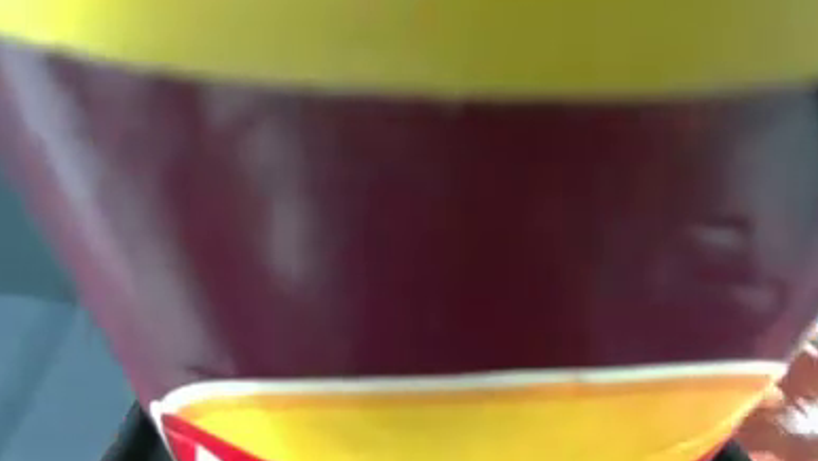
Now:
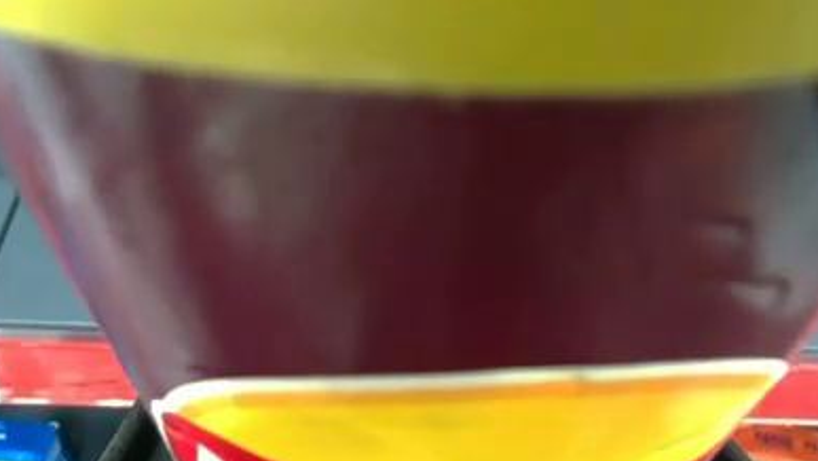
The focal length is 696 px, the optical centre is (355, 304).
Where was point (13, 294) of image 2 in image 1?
[35, 441]
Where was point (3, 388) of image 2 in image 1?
out of view
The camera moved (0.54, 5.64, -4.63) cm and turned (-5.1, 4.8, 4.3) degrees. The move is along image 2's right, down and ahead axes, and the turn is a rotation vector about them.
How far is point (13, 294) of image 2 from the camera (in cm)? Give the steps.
Match in image 1: (35, 441)
Lens distortion: small
With the camera's turn undone = (35, 441) rotated by (5.1, -4.8, -4.3) degrees = (-24, 408)
Disparity in y = 408 - 294 = 114 px
Pixels from centre = 408 - 304 = 104 px
Depth = (focal length * move down - pixels from centre * move ahead) / disparity = (696 * 5.64 - 104 * (-4.63)) / 114 = (3925.44 - (-481.52)) / 114 = 4406.96 / 114 = 38.7 cm
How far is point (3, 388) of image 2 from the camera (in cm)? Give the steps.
Match in image 1: out of view, so can't triangulate
Depth by eye ~ 36.5 cm
